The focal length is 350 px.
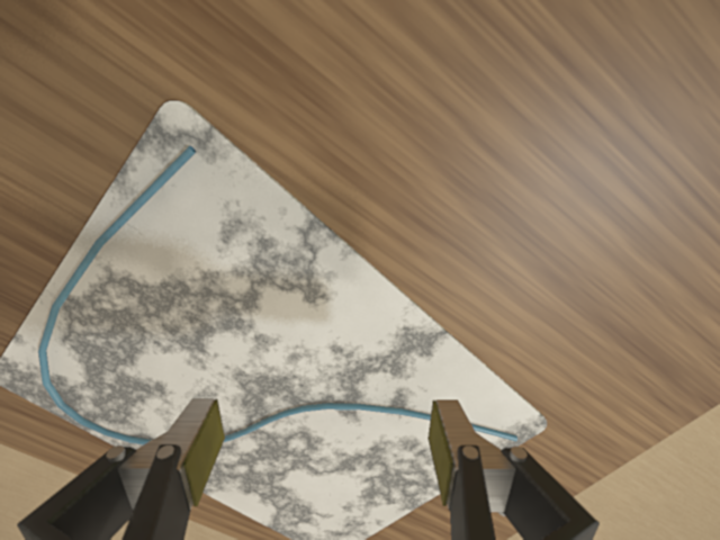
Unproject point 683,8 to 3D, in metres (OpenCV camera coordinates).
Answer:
(0.133, -0.107, 0.145)

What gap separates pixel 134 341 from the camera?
0.21 m

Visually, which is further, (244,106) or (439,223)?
(439,223)

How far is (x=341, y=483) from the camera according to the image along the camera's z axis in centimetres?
26.8

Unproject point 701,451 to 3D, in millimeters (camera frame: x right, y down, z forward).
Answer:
(1545, 822, 1601)

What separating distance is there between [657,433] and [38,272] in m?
0.41

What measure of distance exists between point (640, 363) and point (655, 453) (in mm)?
1975

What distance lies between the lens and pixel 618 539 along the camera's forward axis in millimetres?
1887

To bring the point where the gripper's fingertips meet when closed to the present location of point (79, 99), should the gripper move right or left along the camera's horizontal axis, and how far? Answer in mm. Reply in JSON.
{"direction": "left", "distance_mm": 115}

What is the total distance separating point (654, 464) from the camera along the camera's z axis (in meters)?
1.64

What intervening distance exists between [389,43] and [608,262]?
6.27 inches

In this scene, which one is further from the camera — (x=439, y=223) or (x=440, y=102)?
(x=439, y=223)

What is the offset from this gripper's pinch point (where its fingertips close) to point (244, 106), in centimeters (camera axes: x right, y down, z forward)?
(-4.0, -13.3, 2.5)

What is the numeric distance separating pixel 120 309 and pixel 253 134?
13.0 cm

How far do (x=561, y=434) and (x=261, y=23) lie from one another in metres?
0.30

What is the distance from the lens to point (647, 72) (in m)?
0.15

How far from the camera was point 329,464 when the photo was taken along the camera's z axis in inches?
10.21

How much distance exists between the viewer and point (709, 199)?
17.8 centimetres

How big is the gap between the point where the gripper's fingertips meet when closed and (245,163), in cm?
12.1

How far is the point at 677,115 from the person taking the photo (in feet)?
0.53

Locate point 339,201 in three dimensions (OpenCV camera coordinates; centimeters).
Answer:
(-1.1, -3.5, 18.0)

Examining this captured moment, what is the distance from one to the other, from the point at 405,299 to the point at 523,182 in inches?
3.37

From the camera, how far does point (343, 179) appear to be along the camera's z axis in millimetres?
176
